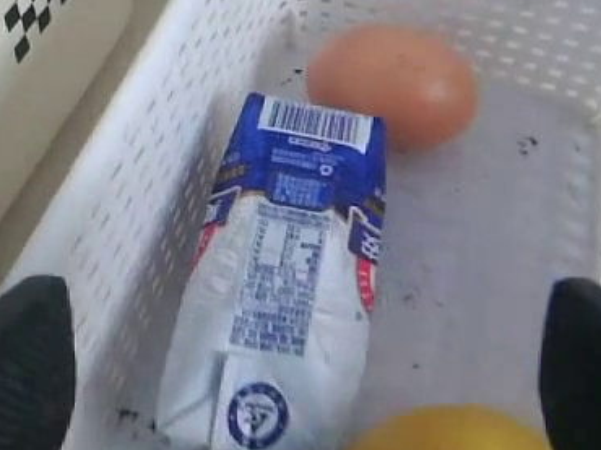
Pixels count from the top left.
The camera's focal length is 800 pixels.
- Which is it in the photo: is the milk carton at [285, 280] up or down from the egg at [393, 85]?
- down
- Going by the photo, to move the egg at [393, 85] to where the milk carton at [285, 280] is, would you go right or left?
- left
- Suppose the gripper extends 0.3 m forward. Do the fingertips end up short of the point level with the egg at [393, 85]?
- nope
